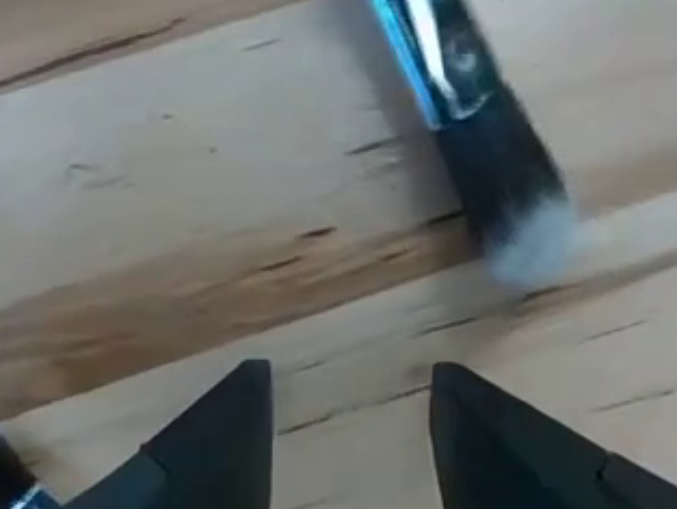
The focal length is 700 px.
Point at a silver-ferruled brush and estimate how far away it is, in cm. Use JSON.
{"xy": [455, 76], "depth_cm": 9.9}
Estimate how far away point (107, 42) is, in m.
0.093
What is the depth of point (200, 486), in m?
0.066
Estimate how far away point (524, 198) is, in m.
0.107
